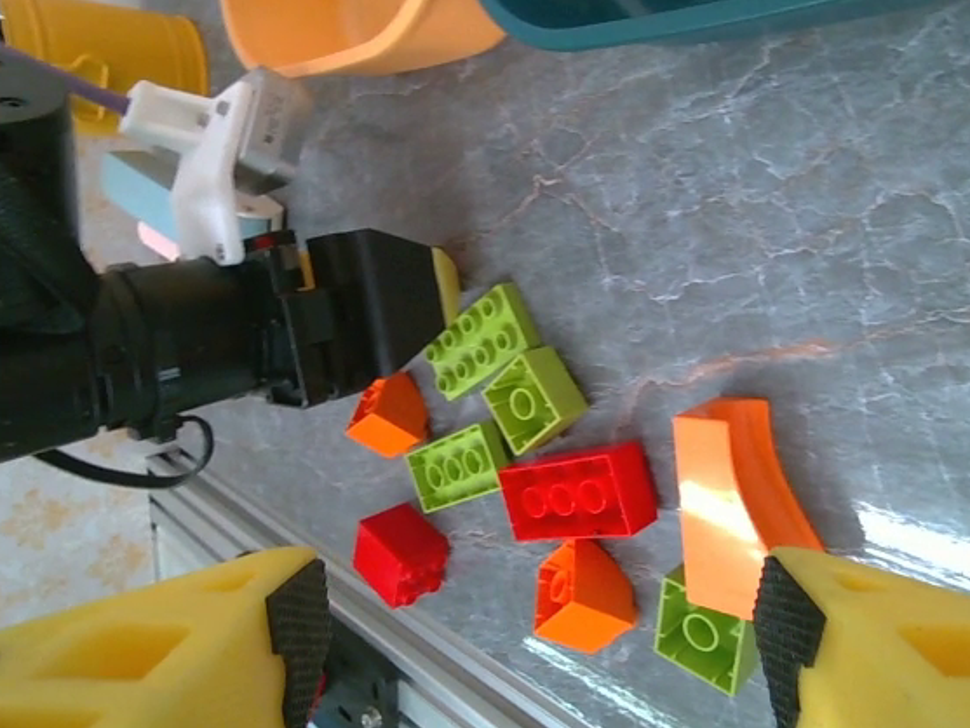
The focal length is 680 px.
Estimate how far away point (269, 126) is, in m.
0.26
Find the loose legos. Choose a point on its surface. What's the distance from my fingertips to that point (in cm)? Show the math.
Where the fingertips would meet: at (541, 577), depth ≈ 9.3 cm
Loose legos: at (575, 493), depth ≈ 26.6 cm
Forward = object depth - fingertip depth = 26.6 - 9.3 = 17.3 cm
Right of the fingertips ≈ 1.4 cm
Down from the fingertips ≈ 3.2 cm
Distance = sqrt(forward^2 + right^2 + down^2) = sqrt(17.3^2 + 1.4^2 + 3.2^2) = 17.6 cm
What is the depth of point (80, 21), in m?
0.43
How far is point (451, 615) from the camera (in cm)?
36.7
